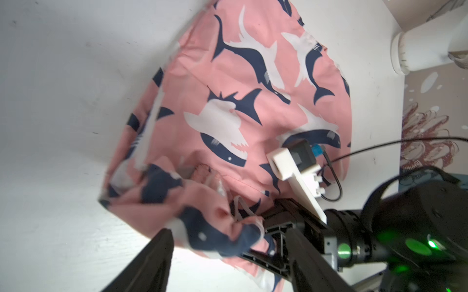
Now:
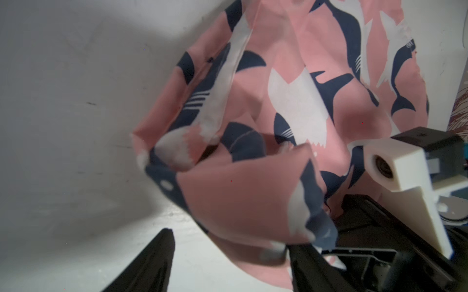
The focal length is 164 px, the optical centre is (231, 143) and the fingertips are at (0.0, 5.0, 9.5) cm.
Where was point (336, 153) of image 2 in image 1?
[261, 146]
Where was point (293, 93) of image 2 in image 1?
[209, 117]
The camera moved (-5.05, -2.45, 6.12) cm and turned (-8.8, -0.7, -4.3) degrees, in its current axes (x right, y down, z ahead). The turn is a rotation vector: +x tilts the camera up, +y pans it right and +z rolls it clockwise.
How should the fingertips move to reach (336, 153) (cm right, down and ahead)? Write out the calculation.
In image 1: (261, 146)
Lens distortion: small
Without the rotation = (261, 146) rotated by (8.8, 0.7, 4.3) degrees = (264, 123)
Disparity in x = 264 - 336 = -72 px
Pixels from centre = 264 - 231 = 33 px
Depth = (focal length * move right - pixels from centre * move ahead) / disparity = (164 * (-5.05) - 33 * 6.12) / (-72) = (-828.2 - 201.96) / (-72) = -1030.16 / (-72) = 14.3 cm
Right of the camera = (x - centre x) * depth / focal length = (336 - 231) * 14.3 / 164 = 9.2 cm
Down from the camera = (y - centre y) * depth / focal length = (153 - 143) * 14.3 / 164 = 0.9 cm
From the fingertips = (right, down, depth) - fingertips = (9.2, 0.9, 14.3) - (0.0, 5.0, 9.5) = (9.2, -4.1, 4.8) cm
If I closed now, would that point be between the fingertips? no
